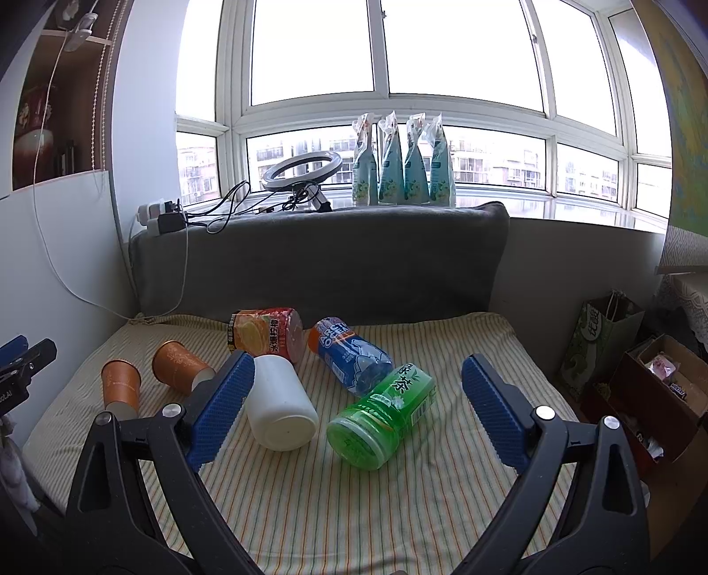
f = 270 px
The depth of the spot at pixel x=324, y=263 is 475 millimetres.
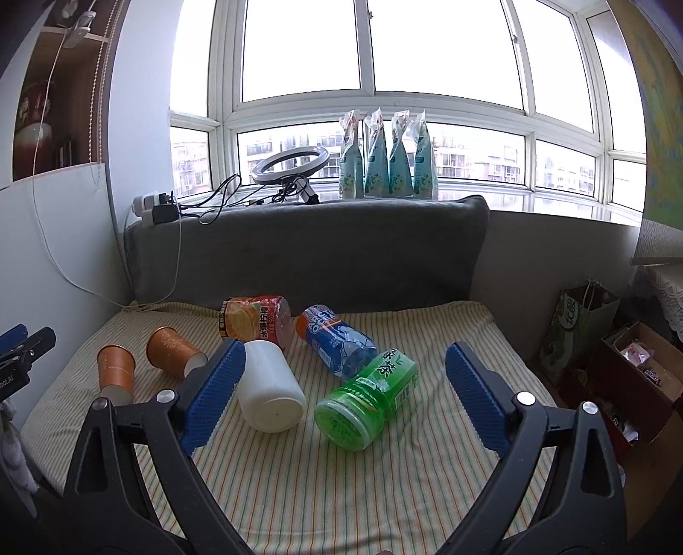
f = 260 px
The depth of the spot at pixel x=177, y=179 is 856 millimetres.
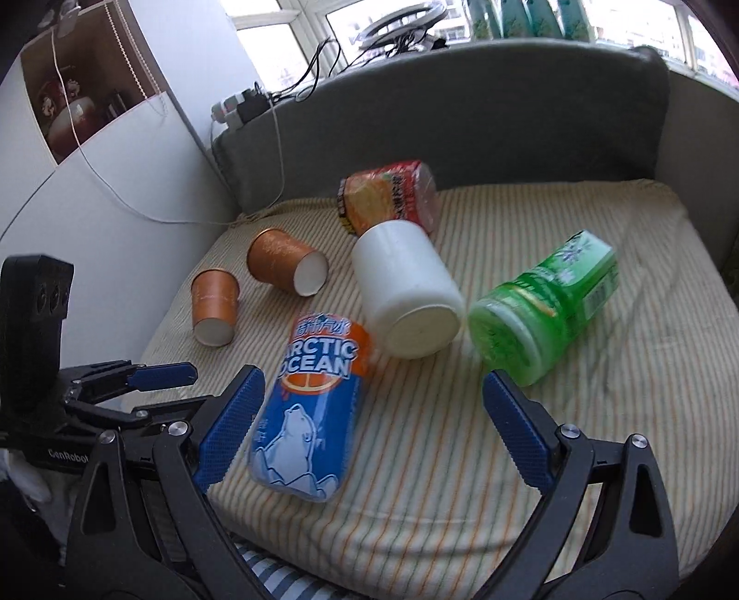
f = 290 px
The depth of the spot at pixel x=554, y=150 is 291 millimetres.
